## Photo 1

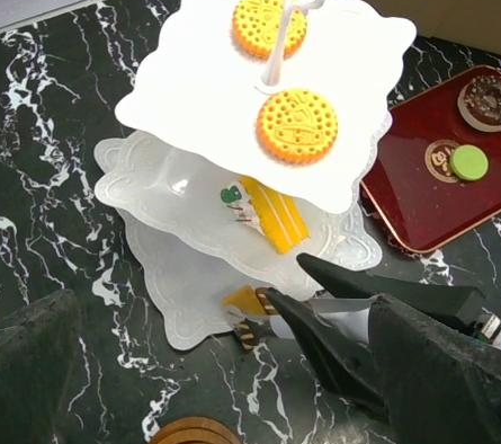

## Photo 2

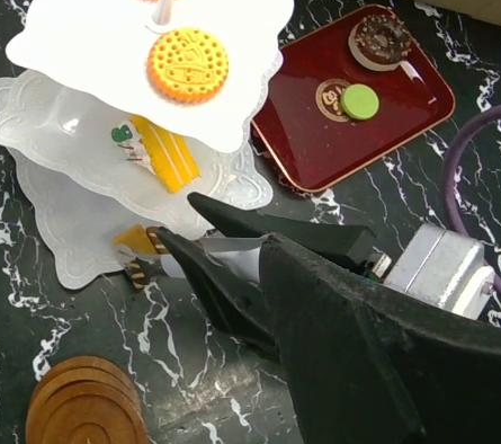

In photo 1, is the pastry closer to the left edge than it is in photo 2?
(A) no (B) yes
(A)
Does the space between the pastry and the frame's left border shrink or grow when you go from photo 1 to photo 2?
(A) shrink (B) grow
(A)
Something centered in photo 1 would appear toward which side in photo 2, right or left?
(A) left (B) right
(A)
